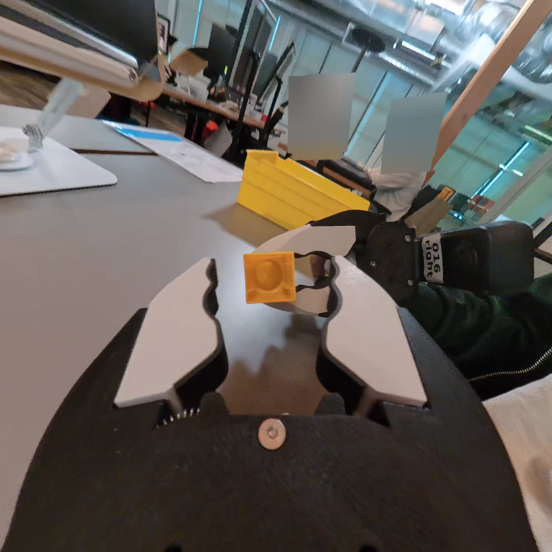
Prompt: What's the additional depth of the point at <20, 140> compared with the point at <507, 393>? Answer in centimeters. A rough figure will do. Spell it out.
Response: Seven centimetres

Prompt: i need the depth for the point at <345, 40>
Answer in centimeters. A rough figure will do. Spell it out.
Response: Four hundred eighty-five centimetres

Prompt: Estimate the distance from the camera to the point at <410, 318>. Answer in centimeters. A rough figure will do. Spell it out.
Response: Eight centimetres

